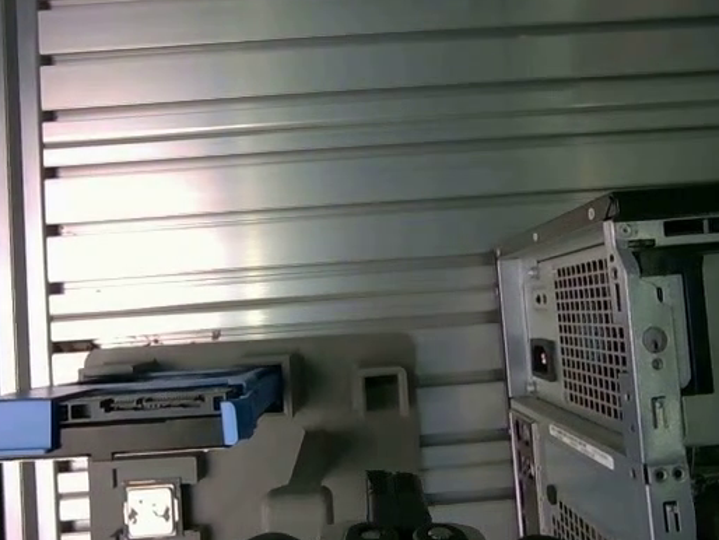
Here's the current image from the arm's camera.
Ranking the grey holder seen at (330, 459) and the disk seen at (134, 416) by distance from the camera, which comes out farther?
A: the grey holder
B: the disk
A
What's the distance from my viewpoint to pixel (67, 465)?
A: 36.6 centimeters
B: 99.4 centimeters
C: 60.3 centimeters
A
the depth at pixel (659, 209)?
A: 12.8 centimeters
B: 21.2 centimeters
B
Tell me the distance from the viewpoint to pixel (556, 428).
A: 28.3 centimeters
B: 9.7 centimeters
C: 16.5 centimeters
A
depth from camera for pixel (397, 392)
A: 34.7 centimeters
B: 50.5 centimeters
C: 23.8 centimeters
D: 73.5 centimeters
A
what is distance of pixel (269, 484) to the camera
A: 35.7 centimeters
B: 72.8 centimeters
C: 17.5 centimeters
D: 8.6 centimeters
A
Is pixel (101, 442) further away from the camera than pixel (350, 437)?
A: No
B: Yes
A
